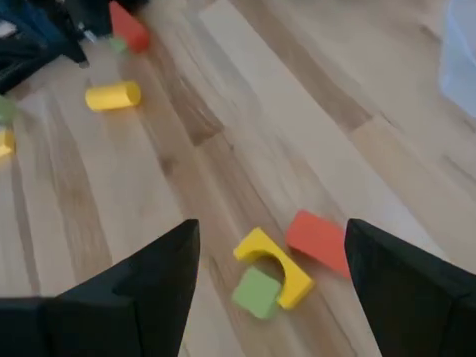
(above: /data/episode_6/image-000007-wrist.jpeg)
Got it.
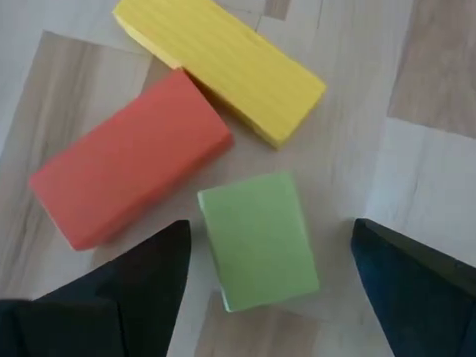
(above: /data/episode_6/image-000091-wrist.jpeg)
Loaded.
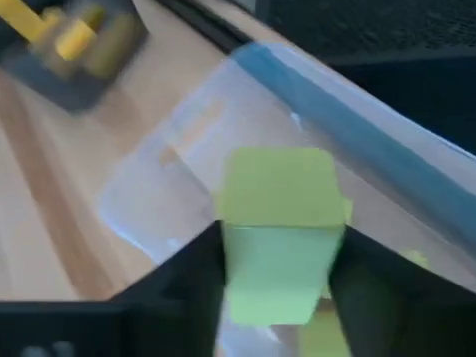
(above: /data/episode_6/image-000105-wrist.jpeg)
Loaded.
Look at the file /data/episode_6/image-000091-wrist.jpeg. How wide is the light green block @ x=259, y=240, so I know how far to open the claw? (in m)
0.028
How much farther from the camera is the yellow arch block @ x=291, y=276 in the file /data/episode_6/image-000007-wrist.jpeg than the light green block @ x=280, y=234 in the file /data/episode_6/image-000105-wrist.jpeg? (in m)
0.164
